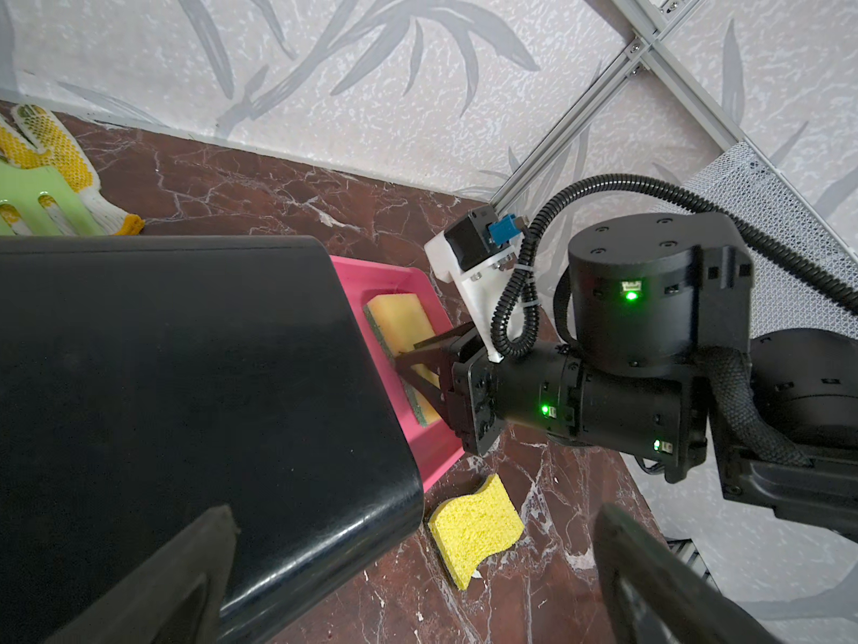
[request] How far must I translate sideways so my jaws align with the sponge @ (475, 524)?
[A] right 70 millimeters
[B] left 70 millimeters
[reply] A
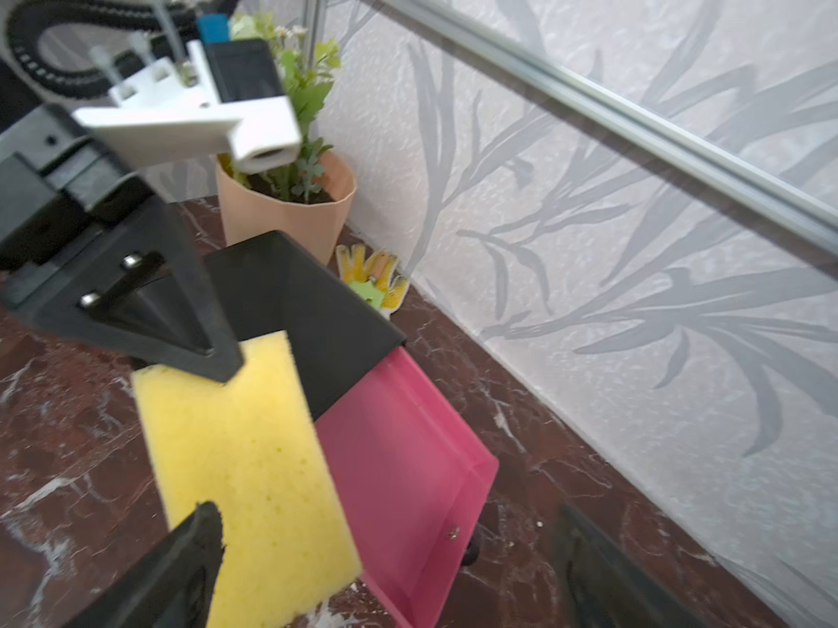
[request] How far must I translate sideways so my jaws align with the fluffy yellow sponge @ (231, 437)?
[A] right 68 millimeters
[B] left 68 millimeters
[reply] B
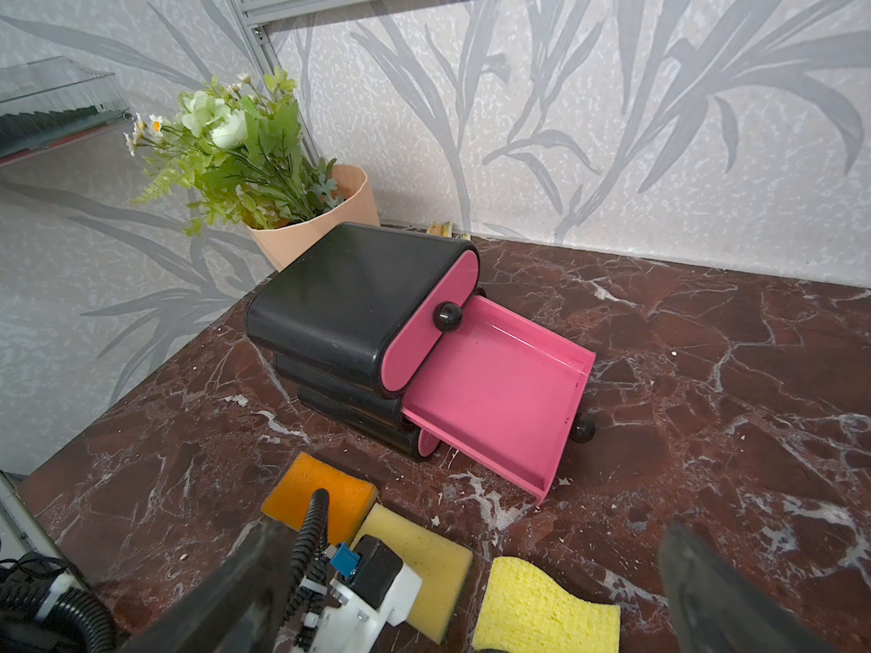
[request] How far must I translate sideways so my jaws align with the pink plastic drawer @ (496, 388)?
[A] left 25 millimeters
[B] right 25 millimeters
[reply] B
